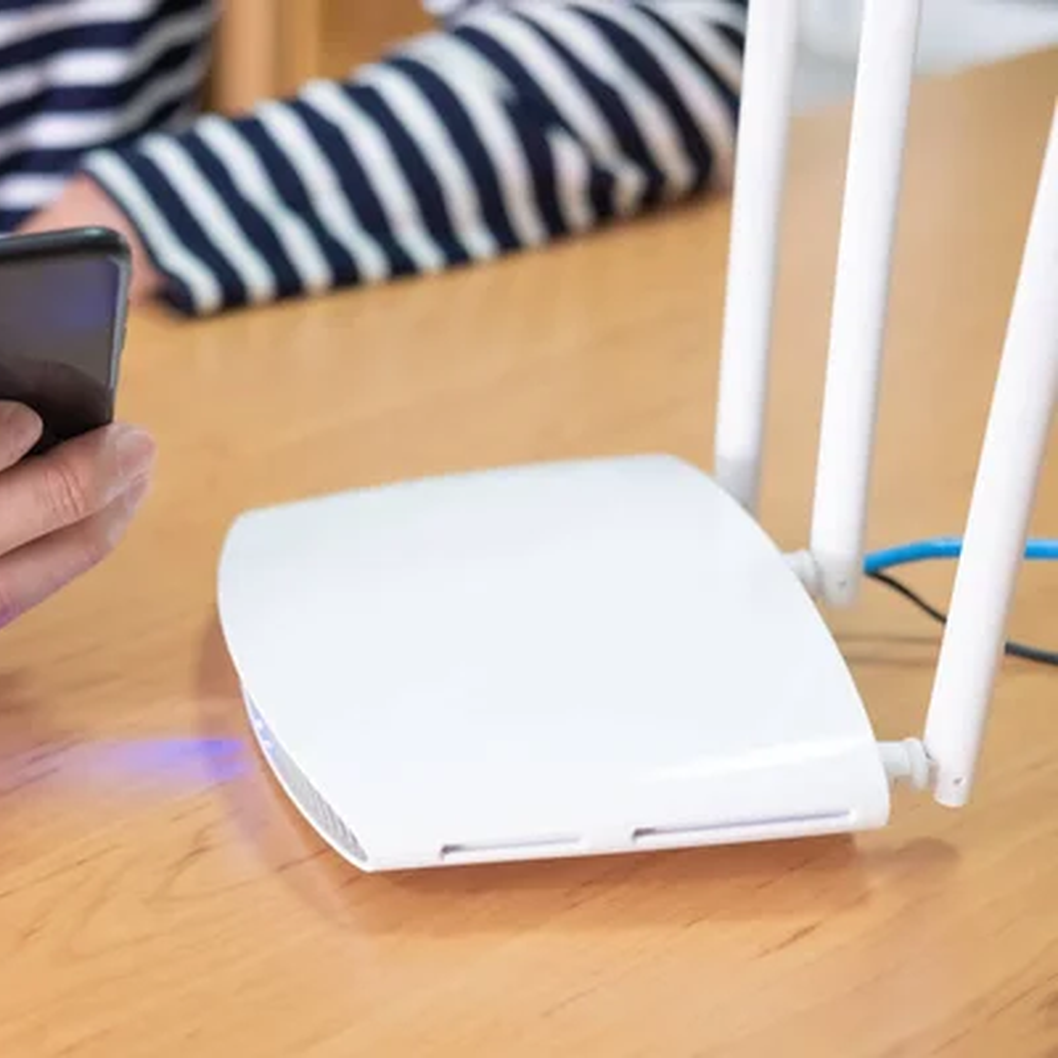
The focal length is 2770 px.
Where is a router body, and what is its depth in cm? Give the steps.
Location: (543, 667)
Edge pixels: (226, 630), (866, 715)
Size in pixels = √((866 − 226)² + (715 − 630)²) = 646 px
True size ≈ 15.6 cm
Distance from the camera = focal length × true size / size in pixels = 2770 × 15.6 / 646 = 66.9 cm
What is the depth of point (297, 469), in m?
0.839
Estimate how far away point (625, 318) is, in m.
0.938
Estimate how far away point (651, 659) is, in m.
0.667
